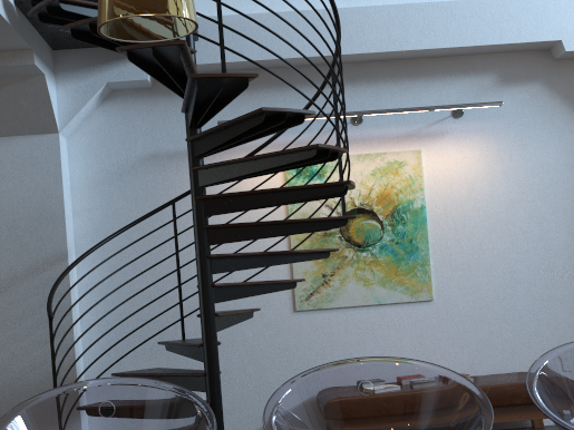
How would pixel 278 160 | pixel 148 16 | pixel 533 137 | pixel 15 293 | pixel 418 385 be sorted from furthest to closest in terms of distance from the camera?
1. pixel 533 137
2. pixel 15 293
3. pixel 278 160
4. pixel 418 385
5. pixel 148 16

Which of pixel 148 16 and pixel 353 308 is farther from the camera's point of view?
pixel 353 308

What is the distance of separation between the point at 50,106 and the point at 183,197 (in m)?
1.18

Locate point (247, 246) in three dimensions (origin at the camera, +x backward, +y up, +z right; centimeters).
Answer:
(-778, -25, -31)

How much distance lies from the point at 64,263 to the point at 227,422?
1.76m

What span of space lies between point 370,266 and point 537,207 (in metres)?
1.42

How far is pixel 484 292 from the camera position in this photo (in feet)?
25.6

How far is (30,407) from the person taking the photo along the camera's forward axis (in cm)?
238

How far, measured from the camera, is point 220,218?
7794 mm

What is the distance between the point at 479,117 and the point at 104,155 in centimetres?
299

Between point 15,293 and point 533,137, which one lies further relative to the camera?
point 533,137

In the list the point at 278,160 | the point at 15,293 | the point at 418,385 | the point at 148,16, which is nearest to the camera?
the point at 148,16

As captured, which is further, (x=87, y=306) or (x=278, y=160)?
(x=87, y=306)

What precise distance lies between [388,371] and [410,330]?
5.37 m

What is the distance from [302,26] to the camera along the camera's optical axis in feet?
25.0

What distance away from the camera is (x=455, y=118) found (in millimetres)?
7921

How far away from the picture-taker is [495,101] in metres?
7.66

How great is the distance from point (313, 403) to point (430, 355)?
5485 millimetres

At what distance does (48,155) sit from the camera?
7.50 metres

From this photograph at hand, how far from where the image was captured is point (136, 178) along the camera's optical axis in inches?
307

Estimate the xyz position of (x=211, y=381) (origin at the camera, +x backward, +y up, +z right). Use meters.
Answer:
(-6.19, -1.05, -0.48)

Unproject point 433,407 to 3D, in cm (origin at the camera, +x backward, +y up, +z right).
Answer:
(-240, -47, 36)

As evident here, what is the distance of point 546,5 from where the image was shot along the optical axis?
7706 mm
